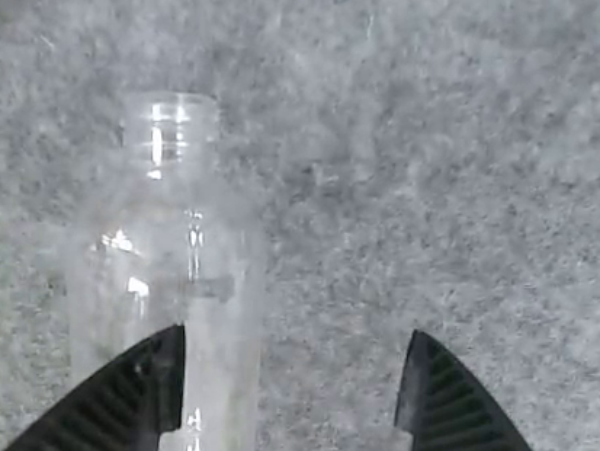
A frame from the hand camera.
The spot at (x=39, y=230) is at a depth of 6.1 inches.
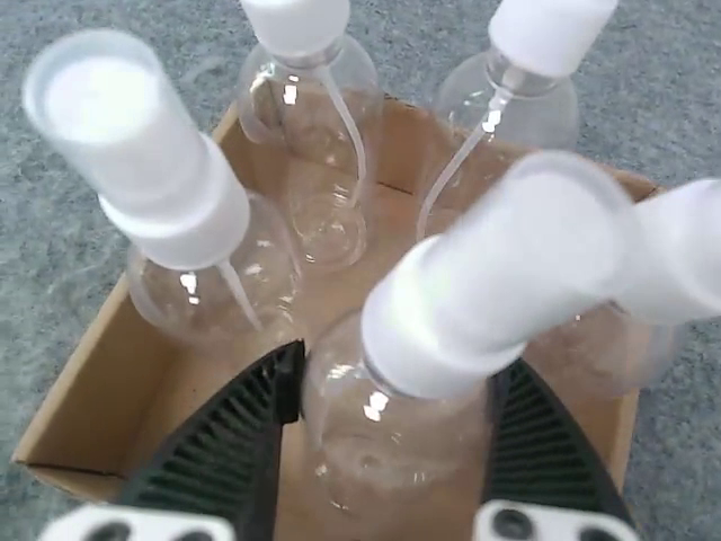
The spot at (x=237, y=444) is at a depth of 4.1 inches.
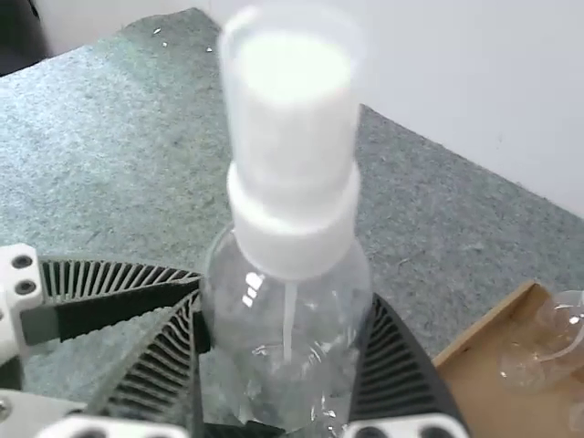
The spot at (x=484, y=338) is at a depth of 12.3 inches.
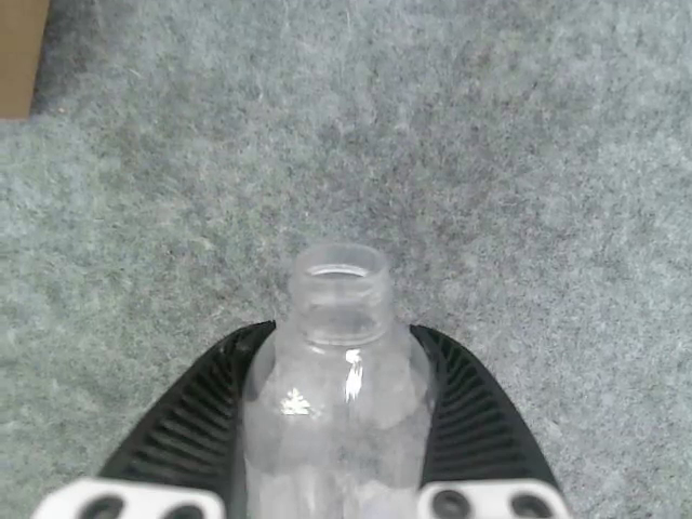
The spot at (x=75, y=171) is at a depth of 6.3 inches.
